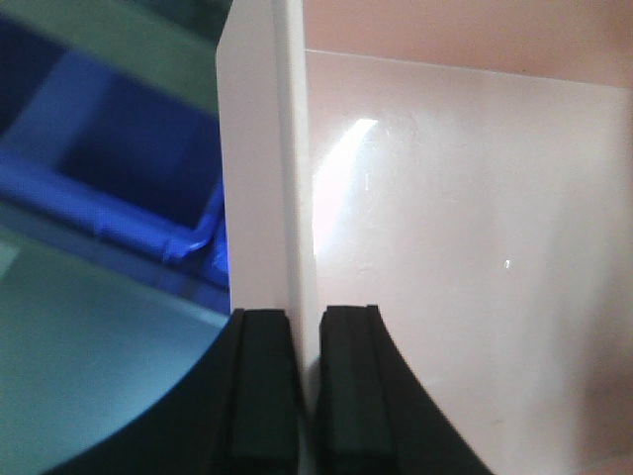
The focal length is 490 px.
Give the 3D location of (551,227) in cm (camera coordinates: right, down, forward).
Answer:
(13.5, 0.6, 27.0)

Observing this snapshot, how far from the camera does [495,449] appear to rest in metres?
0.233

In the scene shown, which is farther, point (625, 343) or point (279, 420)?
point (625, 343)

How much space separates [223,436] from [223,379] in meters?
0.014

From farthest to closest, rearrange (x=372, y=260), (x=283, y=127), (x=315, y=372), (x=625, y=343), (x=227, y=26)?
(x=625, y=343) > (x=372, y=260) > (x=227, y=26) > (x=283, y=127) > (x=315, y=372)

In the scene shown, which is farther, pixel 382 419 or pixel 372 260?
pixel 372 260

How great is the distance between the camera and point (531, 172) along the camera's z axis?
26.7 centimetres

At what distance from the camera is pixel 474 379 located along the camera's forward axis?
0.761 feet

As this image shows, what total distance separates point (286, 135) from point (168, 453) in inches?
2.87

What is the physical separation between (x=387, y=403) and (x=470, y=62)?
0.221 meters

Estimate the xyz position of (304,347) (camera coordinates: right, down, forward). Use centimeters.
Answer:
(0.0, 2.6, 9.6)

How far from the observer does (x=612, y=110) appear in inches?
11.31

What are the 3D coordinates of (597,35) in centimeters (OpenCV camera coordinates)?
(14.3, -8.9, 24.0)

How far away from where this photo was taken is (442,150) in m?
0.249

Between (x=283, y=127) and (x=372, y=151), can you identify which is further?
(x=372, y=151)

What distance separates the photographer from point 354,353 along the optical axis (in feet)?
0.286

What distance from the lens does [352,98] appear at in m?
0.237

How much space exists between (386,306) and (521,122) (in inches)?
5.12

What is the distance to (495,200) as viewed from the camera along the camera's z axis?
0.845 feet

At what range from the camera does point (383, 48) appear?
0.780 feet

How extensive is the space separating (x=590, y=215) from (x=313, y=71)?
0.181m

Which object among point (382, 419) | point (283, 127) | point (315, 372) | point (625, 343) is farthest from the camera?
point (625, 343)

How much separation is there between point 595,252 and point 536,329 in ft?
0.217
